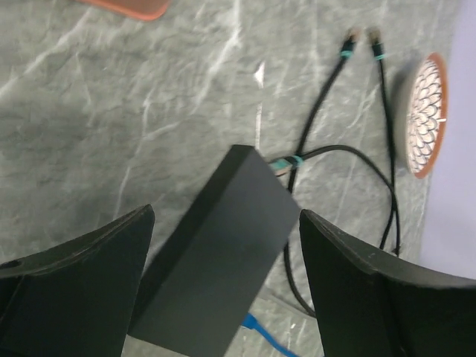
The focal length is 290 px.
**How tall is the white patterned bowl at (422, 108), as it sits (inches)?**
1.5 in

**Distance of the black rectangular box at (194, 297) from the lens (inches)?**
8.4 in

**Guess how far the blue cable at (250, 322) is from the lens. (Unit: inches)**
11.2 in

